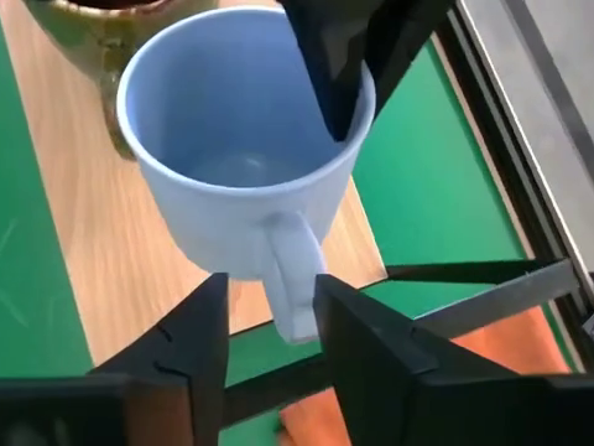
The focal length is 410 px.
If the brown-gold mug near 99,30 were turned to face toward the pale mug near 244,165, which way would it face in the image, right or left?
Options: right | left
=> right
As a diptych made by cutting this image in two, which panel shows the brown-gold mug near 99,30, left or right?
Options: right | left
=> left
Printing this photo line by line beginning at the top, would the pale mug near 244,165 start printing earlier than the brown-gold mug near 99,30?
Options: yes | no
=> no
